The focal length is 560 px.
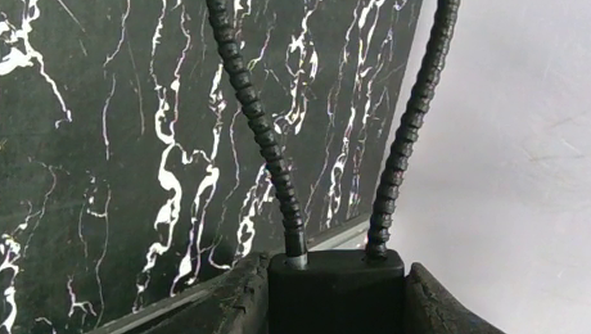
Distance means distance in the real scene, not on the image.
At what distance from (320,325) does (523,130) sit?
0.617 meters

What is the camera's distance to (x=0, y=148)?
0.991 feet

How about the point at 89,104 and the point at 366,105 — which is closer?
the point at 89,104

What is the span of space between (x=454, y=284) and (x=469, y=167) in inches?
6.65

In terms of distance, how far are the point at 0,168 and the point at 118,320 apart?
161 millimetres

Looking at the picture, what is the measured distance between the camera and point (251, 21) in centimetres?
43.0

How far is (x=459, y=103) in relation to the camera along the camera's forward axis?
0.712 m

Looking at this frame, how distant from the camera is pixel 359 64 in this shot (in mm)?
594

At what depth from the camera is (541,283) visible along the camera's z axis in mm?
686

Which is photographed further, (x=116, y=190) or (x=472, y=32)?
(x=472, y=32)

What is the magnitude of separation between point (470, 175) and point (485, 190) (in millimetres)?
27

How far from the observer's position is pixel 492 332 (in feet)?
0.287

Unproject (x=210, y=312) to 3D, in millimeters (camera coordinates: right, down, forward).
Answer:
(-15, 26, 99)

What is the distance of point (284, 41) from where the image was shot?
0.473m

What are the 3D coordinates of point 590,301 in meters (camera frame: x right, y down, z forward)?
(0.370, 0.168, 0.655)

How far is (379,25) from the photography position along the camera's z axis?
0.601 metres

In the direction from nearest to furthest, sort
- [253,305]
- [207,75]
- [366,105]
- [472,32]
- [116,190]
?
1. [253,305]
2. [116,190]
3. [207,75]
4. [366,105]
5. [472,32]

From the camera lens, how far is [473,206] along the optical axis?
0.722 metres

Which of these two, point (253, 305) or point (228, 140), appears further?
point (228, 140)

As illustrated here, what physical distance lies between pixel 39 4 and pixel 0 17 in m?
0.021

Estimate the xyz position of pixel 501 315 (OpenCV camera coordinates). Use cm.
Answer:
(28.1, 20.2, 72.3)

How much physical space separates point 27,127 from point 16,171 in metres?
0.025

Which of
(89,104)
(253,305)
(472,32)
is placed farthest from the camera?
(472,32)
